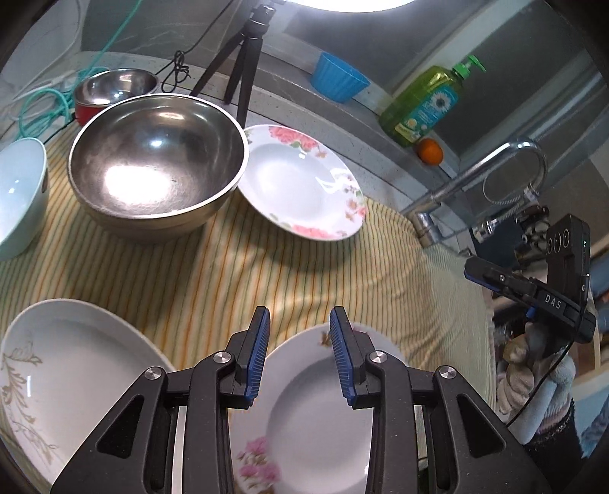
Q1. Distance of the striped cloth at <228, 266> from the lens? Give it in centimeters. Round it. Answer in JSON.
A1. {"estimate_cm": 20}

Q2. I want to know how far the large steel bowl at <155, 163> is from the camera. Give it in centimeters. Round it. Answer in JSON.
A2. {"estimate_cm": 17}

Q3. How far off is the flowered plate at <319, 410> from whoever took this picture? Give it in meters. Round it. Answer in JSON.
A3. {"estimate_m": 0.18}

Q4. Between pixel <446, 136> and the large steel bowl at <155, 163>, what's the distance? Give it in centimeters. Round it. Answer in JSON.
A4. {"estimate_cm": 71}

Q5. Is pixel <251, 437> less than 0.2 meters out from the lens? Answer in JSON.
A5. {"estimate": true}

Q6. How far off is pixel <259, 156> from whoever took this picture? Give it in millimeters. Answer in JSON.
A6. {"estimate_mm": 260}

